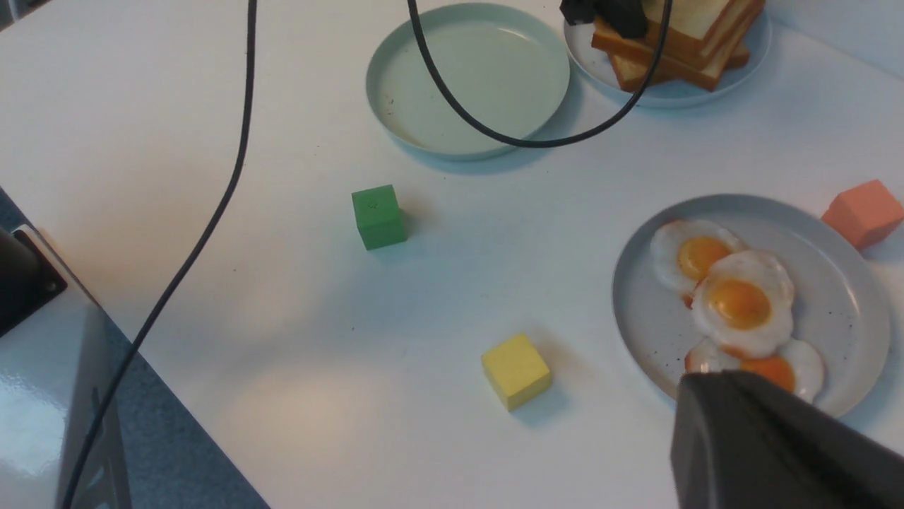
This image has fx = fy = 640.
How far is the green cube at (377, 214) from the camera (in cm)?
50.8
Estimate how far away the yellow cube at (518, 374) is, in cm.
43.7
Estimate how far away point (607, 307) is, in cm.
48.4
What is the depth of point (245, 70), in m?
0.640
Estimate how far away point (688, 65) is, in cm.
54.7
